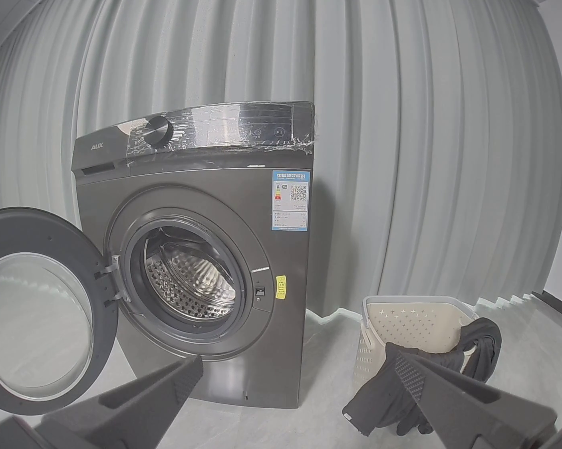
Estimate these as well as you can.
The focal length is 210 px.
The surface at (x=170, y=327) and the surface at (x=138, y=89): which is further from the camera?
surface at (x=138, y=89)

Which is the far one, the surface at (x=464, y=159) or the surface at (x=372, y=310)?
surface at (x=464, y=159)

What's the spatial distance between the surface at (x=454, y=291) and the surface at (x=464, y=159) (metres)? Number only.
0.767

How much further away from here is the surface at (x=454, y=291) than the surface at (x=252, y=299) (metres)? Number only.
0.513

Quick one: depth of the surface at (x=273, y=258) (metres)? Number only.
0.407

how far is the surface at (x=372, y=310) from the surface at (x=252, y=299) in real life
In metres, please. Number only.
0.423

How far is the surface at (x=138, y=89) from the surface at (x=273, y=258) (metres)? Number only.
1.105

